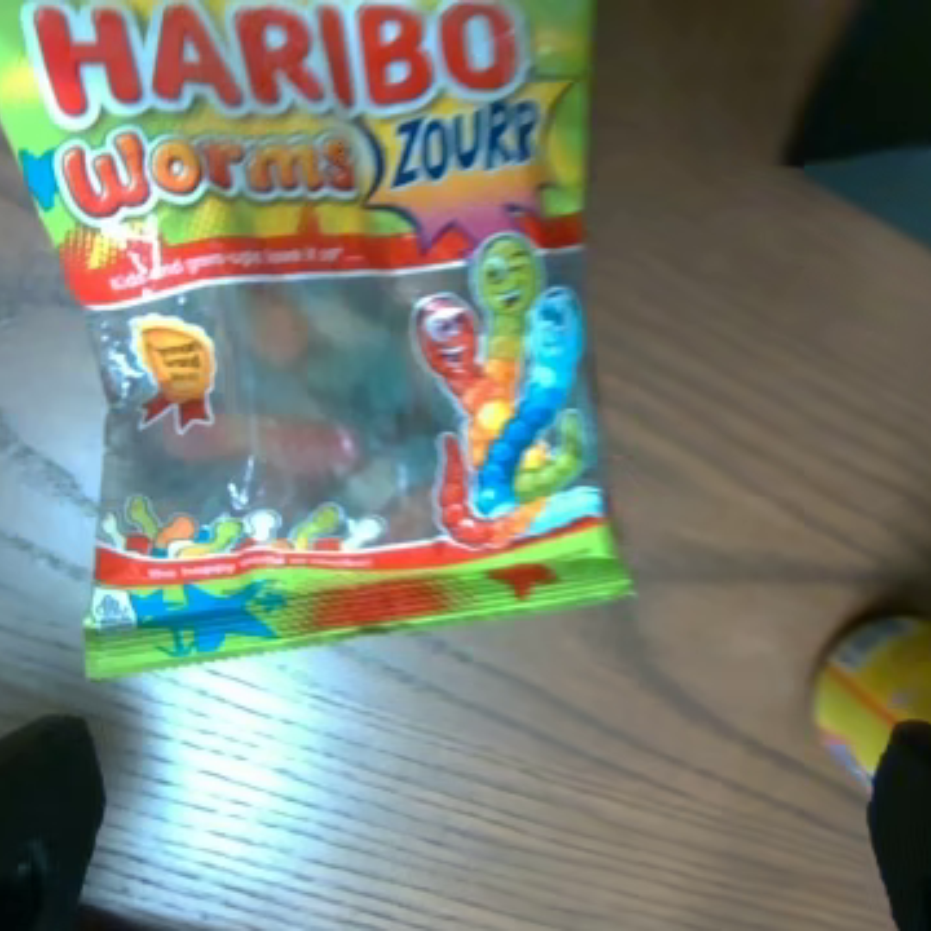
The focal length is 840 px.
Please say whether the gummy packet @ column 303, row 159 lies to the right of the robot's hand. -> No.
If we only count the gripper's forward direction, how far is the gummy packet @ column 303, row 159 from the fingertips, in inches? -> About 4.9 inches, forward only.
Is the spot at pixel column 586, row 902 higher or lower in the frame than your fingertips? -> The spot at pixel column 586, row 902 is lower in the frame.
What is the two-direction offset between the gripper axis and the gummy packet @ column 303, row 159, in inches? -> The gripper should go 1.5 inches to the left and 2.0 inches up.
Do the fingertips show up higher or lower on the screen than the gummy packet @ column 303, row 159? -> The fingertips are lower in the shot.
